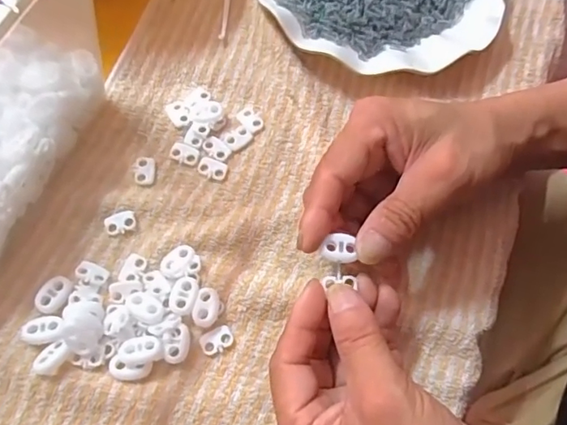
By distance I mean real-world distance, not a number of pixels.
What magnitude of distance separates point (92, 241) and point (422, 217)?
7.55 inches

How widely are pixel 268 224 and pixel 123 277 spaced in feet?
0.298

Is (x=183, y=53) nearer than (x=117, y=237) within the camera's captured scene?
No

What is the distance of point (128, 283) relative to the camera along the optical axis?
29.8 cm

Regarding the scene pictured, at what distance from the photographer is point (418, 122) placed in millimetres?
269

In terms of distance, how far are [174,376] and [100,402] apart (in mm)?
40

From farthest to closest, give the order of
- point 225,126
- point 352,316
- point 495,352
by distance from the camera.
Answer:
point 495,352 > point 225,126 > point 352,316

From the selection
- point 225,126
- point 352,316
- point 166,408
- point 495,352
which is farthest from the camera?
point 495,352

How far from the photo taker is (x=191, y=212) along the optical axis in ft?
1.049

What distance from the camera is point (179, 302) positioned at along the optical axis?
11.55 inches

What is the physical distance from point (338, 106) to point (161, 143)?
0.402 ft

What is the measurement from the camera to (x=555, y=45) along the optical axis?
15.68 inches

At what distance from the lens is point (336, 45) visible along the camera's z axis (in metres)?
0.352

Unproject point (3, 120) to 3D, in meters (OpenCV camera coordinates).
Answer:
(-0.161, -0.053, 0.296)

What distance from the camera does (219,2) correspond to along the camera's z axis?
14.95 inches

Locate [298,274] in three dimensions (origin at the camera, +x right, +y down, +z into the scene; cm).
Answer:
(0.9, 3.7, 31.2)

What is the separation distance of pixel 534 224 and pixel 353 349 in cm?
24.3

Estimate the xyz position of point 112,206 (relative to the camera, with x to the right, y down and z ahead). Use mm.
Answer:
(-105, -4, 316)

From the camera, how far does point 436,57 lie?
36.5 cm

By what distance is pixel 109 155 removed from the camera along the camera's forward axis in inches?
13.10

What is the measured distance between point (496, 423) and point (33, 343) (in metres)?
0.319

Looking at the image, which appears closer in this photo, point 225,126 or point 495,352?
point 225,126

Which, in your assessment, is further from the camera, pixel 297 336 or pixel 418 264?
pixel 418 264
